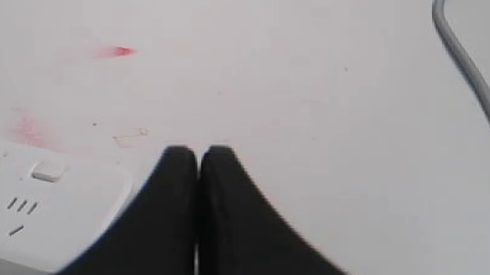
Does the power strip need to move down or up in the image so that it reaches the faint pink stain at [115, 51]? Up
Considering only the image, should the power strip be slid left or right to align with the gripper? Right
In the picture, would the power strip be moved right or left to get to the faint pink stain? Right
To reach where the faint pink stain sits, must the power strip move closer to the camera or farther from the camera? Farther
